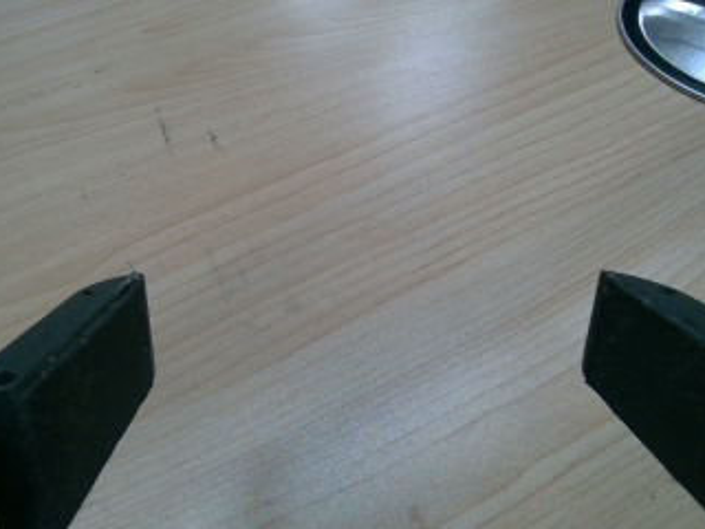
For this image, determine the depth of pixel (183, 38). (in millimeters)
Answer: 274 mm.
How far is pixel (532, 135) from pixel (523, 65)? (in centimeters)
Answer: 5.2 cm.
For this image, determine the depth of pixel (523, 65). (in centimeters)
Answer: 24.5 cm.
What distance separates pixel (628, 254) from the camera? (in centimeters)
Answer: 17.9 cm.
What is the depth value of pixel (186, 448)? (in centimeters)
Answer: 14.4 cm.
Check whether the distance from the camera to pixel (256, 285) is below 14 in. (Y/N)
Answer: Y.
